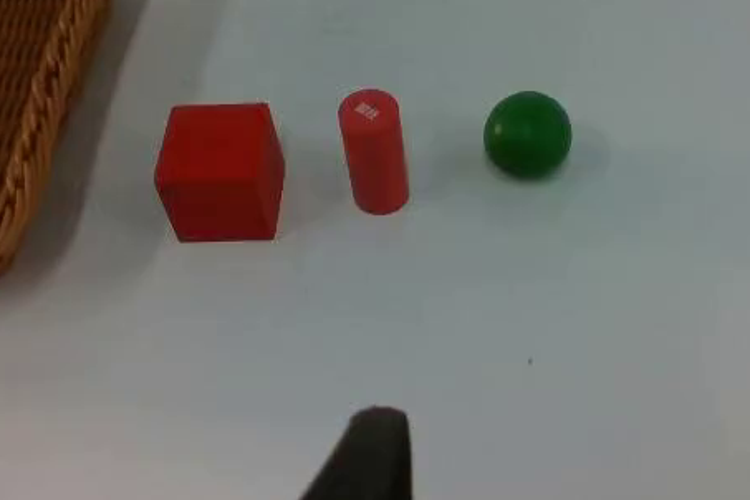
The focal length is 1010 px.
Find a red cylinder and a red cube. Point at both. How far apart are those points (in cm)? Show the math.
Red cylinder: pixel (368, 115), depth ≈ 46.9 cm
Red cube: pixel (221, 169), depth ≈ 46.9 cm
Gap in the image plane ≈ 7.3 cm
Depth gap = 46.9 - 46.9 = 0.0 cm
Distance = √(gap in the image plane² + depth gap²) = √(7.3² + 0.0²) = 7.3 cm
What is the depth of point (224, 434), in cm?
43.5
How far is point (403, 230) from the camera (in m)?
0.502
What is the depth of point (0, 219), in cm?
45.7
